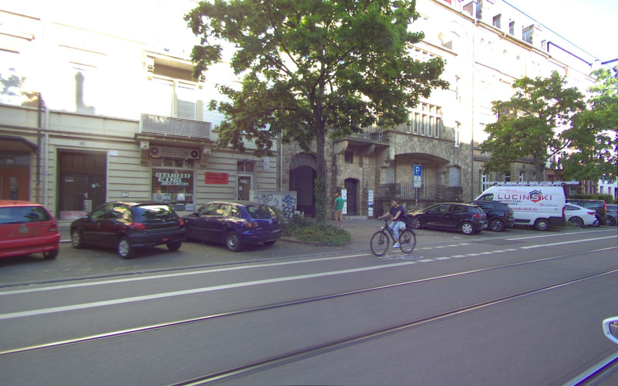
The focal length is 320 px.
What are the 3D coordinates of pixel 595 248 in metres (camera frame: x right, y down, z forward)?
(8.81, 1.59, 9.83)

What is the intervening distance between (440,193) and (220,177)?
50.8 feet

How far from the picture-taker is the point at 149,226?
8.25m

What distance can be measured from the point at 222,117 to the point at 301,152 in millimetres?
7042

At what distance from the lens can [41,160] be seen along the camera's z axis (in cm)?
1305

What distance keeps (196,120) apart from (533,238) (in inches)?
607

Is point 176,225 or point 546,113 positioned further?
point 546,113

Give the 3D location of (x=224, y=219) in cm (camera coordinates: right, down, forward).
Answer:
(-261, 70, 958)

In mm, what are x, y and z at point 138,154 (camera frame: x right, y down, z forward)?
(-7946, -1806, 14606)

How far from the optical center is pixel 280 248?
381 inches

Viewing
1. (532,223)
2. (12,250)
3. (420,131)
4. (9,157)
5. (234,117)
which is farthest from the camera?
(420,131)

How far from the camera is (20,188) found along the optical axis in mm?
12917

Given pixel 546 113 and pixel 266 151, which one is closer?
pixel 266 151

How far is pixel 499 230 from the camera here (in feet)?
51.1

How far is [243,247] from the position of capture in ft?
31.6

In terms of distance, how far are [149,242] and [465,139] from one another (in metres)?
27.1

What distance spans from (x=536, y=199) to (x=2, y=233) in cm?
2215

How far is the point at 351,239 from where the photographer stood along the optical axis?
11.7 meters

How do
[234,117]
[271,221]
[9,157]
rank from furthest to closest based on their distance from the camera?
[9,157], [234,117], [271,221]

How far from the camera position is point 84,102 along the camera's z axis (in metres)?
14.0

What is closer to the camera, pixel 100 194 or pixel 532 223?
pixel 100 194

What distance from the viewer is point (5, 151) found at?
12746 millimetres

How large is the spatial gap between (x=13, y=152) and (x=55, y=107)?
2366 millimetres
